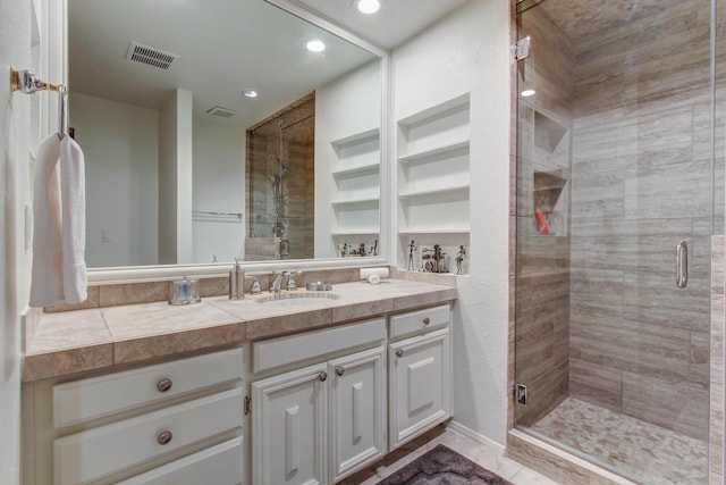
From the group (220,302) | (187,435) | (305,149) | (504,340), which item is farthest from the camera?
(305,149)

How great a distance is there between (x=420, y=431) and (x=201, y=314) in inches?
49.8

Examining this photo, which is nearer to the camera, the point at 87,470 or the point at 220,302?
the point at 87,470

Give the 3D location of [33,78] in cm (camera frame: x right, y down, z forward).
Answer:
(-71, -35, 73)

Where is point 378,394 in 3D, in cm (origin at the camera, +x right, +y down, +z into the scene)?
(7, 72, 159)

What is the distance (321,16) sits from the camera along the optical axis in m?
2.12

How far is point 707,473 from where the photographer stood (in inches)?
53.7

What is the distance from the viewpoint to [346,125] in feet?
7.74

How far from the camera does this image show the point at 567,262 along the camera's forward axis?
94.0 inches

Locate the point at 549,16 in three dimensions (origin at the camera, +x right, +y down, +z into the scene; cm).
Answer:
(109, -131, 196)

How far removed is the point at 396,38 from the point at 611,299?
2295 millimetres

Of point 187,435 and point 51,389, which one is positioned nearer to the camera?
point 51,389

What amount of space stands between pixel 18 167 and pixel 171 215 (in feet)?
2.79

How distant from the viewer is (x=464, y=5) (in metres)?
1.97

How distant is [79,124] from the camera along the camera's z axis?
56.0 inches

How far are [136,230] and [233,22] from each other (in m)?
1.21

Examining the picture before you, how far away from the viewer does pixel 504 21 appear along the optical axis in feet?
5.92

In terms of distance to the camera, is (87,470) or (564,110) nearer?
(87,470)

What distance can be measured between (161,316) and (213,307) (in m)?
0.21

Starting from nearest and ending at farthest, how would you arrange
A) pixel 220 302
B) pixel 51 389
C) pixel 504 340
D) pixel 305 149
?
pixel 51 389 < pixel 220 302 < pixel 504 340 < pixel 305 149

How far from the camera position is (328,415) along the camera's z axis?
4.62 feet

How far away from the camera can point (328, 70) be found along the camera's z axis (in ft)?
7.42

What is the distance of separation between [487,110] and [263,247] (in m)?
1.48
